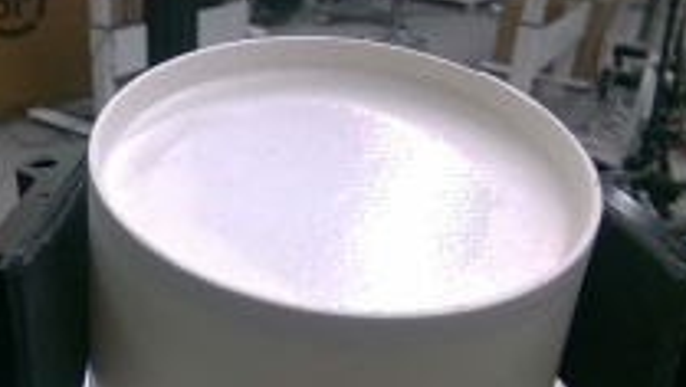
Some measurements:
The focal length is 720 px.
Looking at this photo, what's the depth of pixel (x=480, y=21)? A rough figure will do.
about 4.5 m
Based on this photo, what's the distance between pixel (x=677, y=155) and pixel (x=44, y=100)? A rough figure will do.
about 2.3 m
the depth at pixel (x=382, y=21)? A rough figure will do.
about 4.2 m
Find the depth of pixel (x=47, y=103). A rough figure will do.
about 2.6 m
Which is closer: pixel (x=490, y=4), pixel (x=44, y=100)?
pixel (x=44, y=100)
